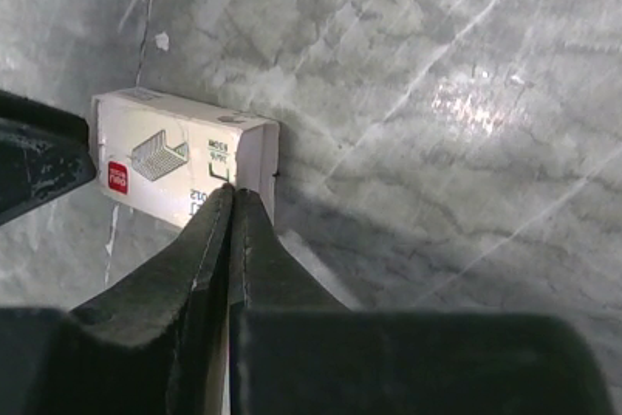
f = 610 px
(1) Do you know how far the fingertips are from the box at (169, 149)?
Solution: Approximately 2.3 centimeters.
